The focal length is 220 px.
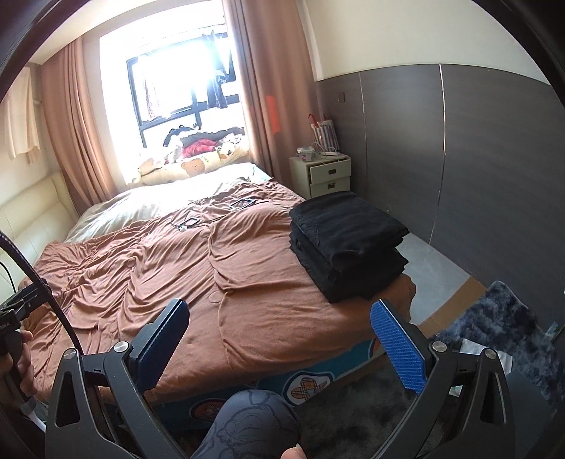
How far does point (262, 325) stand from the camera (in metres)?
0.45

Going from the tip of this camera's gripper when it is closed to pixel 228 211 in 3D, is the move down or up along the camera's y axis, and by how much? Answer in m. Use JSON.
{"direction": "up", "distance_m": 0.157}

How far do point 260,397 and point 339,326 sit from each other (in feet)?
0.68

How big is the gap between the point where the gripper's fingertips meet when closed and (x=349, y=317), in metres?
0.36

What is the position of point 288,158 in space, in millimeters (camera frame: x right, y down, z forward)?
(53, -626, 1635)

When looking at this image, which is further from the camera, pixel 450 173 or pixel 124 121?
pixel 124 121

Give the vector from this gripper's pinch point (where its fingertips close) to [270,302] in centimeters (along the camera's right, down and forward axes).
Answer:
(-2.5, 10.0, 37.1)

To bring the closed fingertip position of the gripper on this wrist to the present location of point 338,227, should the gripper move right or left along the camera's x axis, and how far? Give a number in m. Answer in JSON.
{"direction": "right", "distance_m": 0.129}

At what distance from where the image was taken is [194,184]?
1.30 meters

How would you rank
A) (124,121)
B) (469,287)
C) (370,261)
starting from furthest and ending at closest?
(124,121) → (469,287) → (370,261)

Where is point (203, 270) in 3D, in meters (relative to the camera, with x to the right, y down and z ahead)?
(-0.226, 0.083, 0.632)

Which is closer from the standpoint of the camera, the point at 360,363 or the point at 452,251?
the point at 360,363

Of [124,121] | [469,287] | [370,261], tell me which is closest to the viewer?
[370,261]

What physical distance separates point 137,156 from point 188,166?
1.864ft

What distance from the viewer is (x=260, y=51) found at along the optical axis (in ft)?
3.85

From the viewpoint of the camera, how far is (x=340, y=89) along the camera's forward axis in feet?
4.20

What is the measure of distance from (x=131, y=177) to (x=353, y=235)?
1.70m

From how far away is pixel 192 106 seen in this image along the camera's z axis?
4.931 ft

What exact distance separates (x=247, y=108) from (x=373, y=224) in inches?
50.60

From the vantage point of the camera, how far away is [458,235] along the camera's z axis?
92.6 cm

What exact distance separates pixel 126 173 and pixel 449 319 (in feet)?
7.43

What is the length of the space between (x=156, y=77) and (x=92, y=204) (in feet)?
3.75

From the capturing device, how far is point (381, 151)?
1237 mm

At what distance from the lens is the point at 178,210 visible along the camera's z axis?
1027mm

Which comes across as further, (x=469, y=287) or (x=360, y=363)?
(x=469, y=287)

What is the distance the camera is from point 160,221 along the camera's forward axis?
37.53 inches

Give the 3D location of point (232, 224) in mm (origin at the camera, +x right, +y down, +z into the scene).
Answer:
(-171, -60, 784)
